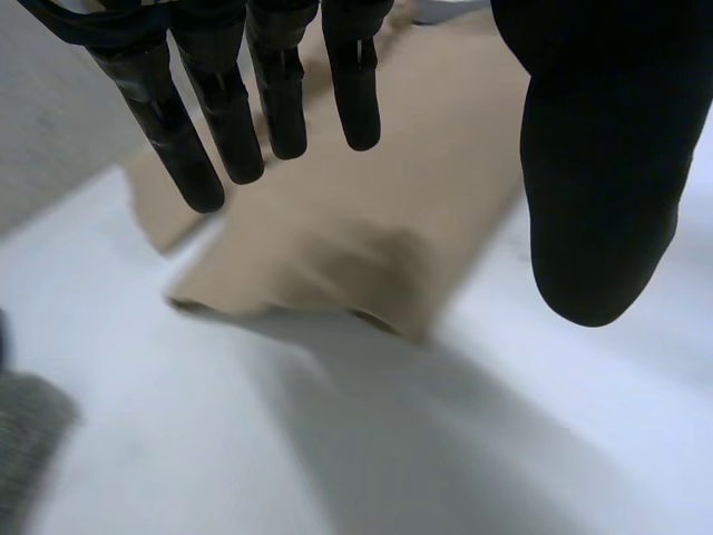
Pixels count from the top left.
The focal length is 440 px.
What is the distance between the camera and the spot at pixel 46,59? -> 23.8 inches
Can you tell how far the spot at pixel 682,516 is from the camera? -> 6.2 inches
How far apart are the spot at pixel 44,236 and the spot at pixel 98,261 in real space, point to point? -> 7.8 inches
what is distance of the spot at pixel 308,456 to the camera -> 8.2 inches
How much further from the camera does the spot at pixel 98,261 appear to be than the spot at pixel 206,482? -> 8.4 inches
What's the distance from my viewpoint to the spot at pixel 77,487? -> 9.2 inches
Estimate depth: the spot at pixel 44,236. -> 21.8 inches
